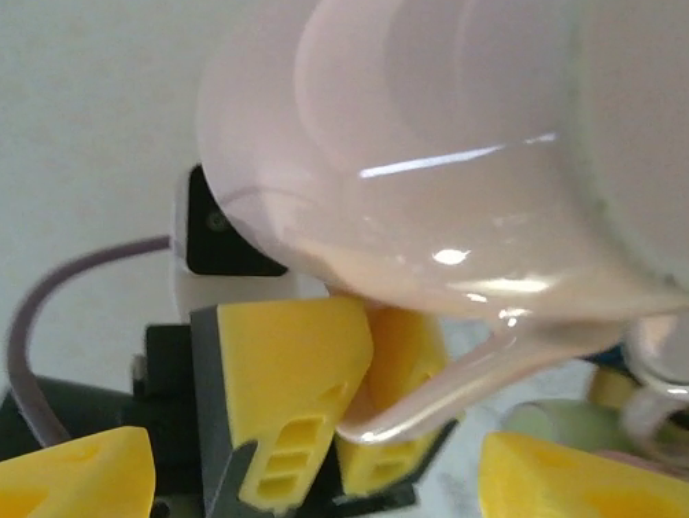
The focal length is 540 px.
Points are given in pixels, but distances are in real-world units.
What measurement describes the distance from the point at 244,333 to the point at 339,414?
0.093ft

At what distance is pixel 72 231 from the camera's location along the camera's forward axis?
620mm

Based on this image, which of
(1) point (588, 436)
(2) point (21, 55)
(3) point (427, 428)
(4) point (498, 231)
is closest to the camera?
(4) point (498, 231)

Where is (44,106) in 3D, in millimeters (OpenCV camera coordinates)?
(-341, -174, 589)

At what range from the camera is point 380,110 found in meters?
0.069

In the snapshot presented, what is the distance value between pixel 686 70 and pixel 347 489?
0.422ft

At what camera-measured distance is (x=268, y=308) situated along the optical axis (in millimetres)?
126

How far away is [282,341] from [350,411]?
22 mm

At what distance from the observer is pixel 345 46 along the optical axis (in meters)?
0.073

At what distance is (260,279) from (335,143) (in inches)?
4.94

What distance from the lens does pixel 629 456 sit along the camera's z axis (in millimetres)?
304

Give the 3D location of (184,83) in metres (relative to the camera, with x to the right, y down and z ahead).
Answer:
(-0.197, -0.217, 0.649)

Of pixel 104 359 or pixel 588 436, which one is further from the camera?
pixel 104 359

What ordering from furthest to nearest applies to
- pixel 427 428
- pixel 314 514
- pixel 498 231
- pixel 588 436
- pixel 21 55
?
pixel 21 55
pixel 588 436
pixel 314 514
pixel 427 428
pixel 498 231

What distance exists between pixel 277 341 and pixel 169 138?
1.932ft

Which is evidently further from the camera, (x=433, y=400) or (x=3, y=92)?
(x=3, y=92)

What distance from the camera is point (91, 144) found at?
0.613 m

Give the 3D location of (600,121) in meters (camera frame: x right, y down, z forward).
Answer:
(0.024, -0.013, 0.053)

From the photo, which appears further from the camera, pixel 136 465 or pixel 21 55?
pixel 21 55

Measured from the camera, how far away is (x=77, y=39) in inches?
23.26

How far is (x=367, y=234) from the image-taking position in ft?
0.270

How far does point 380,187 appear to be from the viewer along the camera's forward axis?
74 mm

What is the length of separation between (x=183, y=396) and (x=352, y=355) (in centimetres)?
7.6
